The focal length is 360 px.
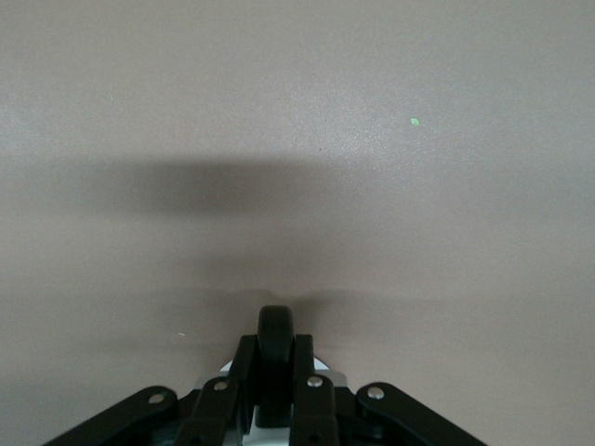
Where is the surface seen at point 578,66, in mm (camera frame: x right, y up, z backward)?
(146, 83, -186)

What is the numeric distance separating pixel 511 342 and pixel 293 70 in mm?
202

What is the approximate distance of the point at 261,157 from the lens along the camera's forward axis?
194 mm

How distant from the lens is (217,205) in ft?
0.650

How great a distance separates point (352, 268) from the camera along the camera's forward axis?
20.5 cm

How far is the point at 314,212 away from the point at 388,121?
6.2cm

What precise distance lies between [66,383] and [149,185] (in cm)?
13.4

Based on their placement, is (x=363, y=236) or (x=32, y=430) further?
(x=32, y=430)

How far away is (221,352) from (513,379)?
179 millimetres

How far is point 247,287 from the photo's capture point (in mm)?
207

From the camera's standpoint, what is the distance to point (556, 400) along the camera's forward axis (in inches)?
8.72

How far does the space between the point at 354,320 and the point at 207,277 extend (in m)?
0.089

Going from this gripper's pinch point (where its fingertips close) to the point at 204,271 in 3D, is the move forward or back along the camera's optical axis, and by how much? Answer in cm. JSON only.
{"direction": "forward", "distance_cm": 4.1}

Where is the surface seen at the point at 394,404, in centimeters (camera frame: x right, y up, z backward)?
(2.7, -5.2, -10.3)

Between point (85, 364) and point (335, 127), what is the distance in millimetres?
202

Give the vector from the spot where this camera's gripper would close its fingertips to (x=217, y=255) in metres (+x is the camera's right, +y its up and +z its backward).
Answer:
(-0.036, 0.042, -0.039)

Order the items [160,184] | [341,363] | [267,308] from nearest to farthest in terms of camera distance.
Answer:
1. [267,308]
2. [160,184]
3. [341,363]

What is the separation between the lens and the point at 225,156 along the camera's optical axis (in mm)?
193

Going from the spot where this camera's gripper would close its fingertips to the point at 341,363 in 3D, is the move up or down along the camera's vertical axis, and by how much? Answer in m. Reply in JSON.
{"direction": "down", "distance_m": 0.024}

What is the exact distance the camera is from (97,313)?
0.209 metres

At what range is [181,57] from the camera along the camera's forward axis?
18.4cm

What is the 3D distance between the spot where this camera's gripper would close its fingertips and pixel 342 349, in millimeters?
64

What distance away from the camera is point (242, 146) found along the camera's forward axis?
19.2 centimetres

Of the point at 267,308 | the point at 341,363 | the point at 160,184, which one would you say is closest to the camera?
the point at 267,308

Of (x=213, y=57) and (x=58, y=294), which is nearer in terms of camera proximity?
(x=213, y=57)

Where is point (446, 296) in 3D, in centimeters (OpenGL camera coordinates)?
(8.5, -4.2, -20.9)

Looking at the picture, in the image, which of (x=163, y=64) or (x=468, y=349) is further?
(x=468, y=349)
